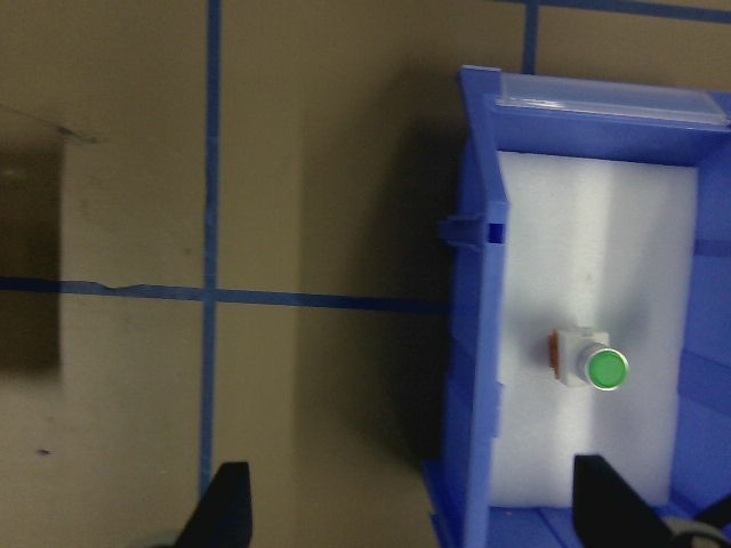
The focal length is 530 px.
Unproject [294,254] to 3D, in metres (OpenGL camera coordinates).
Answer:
(-0.058, 0.015, -0.405)

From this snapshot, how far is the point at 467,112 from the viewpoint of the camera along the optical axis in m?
0.32

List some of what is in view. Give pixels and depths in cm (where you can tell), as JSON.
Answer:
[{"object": "button", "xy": [591, 363], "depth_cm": 34.0}, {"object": "blue bin", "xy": [471, 341]}]

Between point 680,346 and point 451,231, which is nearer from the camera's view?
point 451,231

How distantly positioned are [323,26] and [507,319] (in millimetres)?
261

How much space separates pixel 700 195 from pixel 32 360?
528mm

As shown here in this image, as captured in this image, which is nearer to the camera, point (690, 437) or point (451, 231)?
point (451, 231)

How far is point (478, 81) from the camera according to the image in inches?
13.19

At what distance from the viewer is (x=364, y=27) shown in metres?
0.39

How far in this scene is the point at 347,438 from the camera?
42.1 cm

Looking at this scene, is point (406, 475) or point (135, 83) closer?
point (135, 83)

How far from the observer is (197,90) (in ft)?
1.28

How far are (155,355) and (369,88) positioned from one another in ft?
0.86

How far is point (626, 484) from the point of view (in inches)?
4.96

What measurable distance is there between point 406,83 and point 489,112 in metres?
0.10

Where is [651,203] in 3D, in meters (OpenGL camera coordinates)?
(0.219, 0.054, -0.411)

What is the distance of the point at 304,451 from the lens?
42.0cm

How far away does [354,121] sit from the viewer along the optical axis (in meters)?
0.40
